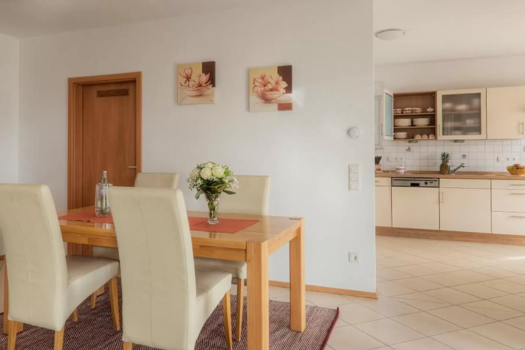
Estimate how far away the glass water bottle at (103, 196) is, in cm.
281.4
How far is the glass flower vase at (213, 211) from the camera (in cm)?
255.1
